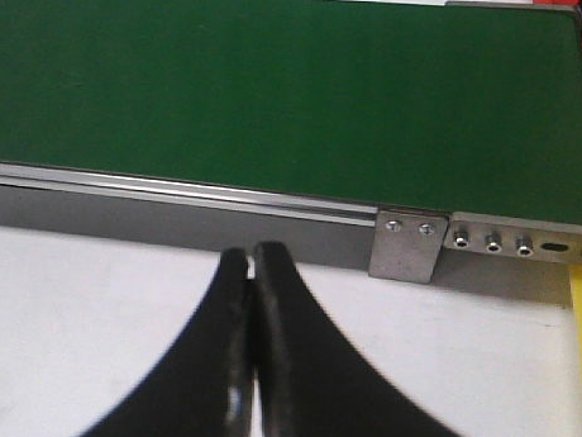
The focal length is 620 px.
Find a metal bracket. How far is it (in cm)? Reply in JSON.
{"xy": [408, 242], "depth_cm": 31.1}
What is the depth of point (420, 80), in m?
0.34
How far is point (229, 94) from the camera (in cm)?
34.9
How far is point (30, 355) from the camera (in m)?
0.34
